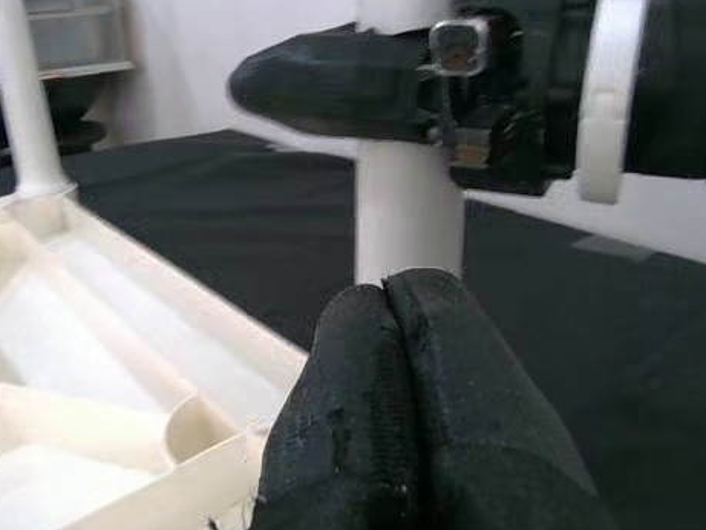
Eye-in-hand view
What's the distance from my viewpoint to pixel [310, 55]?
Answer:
The camera's distance to pixel [310, 55] comes out to 17.7 centimeters.
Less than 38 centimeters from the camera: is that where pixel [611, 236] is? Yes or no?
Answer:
no
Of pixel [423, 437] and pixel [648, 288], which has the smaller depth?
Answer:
Between pixel [423, 437] and pixel [648, 288], the one that comes first in depth is pixel [423, 437].
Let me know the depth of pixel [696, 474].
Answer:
Pixel [696, 474] sits 27.5 centimeters from the camera.
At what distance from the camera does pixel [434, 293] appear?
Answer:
Relative to the camera, pixel [434, 293] sits at a depth of 8.3 centimeters.
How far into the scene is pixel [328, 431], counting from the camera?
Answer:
The camera is separated from pixel [328, 431] by 6.3 centimeters.
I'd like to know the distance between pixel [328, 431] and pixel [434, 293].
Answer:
As the crow flies, pixel [328, 431] to pixel [434, 293] is 2.7 centimeters.
